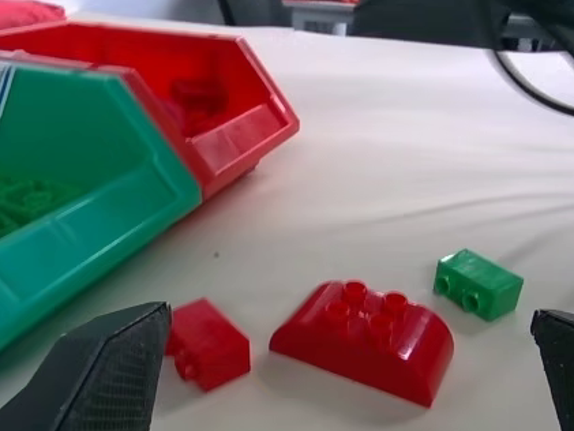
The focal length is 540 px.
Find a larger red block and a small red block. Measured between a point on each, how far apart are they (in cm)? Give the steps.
Larger red block: at (378, 340), depth ≈ 18.3 cm
Small red block: at (209, 349), depth ≈ 18.4 cm
Difference in the image plane ≈ 5.8 cm
Depth difference = 18.4 - 18.3 = 0.1 cm
Straight-line distance = sqrt(difference in the image plane^2 + depth difference^2) = sqrt(5.8^2 + 0.1^2) = 5.8 cm
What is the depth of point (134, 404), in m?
0.08
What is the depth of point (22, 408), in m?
0.07
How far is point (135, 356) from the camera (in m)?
0.08
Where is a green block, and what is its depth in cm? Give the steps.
Location: (475, 283)
Edges: (438, 266), (516, 305)
Size in pixels = sqrt((516 - 438)^2 + (305 - 266)^2) = 87 px
Actual size ≈ 3.7 cm
Depth = focal length * actual size / size in pixels = 540 * 3.7 / 87 = 23.0 cm
